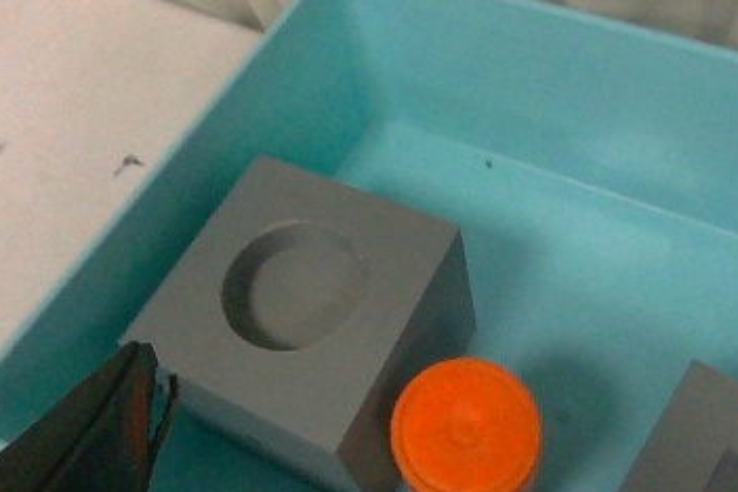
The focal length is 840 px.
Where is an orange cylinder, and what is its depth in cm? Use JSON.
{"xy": [465, 436], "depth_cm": 25.4}
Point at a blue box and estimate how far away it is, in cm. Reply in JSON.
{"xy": [667, 202], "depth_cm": 38.2}
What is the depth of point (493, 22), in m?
0.355
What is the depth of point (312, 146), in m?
0.396
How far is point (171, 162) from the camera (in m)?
0.310
